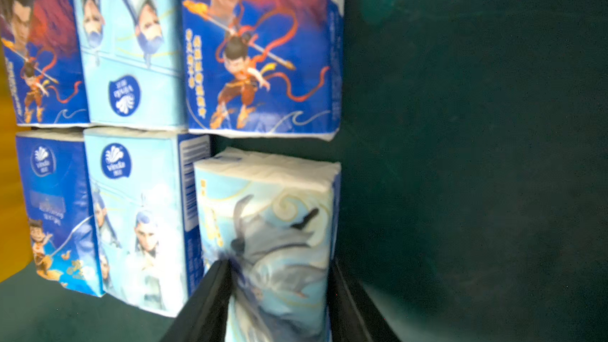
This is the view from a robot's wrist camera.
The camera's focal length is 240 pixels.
Q1. How far left/right, up/down and in/out from the fingertips is the pale blue packet located at x=271, y=212? (in m) Answer in JSON. Use signs: + is right and up and forward.
A1. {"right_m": 0.00, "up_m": 0.03, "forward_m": 0.00}

